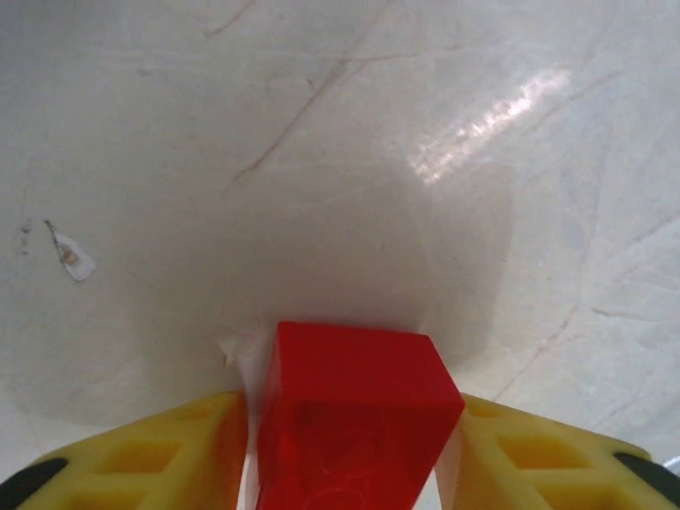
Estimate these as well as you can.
Seen from the camera, the red lego seen at (351,409) lies at a depth of 67 millimetres.
A string stretched from pixel (550,302) to the red lego seen at (351,409) would measure 56 millimetres.
From the camera's viewpoint, the closer of pixel (31,211) and pixel (647,288) is pixel (31,211).
Looking through the camera, pixel (181,353) is about 86 millimetres away.
Pixel (182,396) sits 91 millimetres from the camera.
The image puts pixel (272,95) at a depth of 65 millimetres.
In this image, the depth of pixel (550,302) is roughly 94 millimetres.
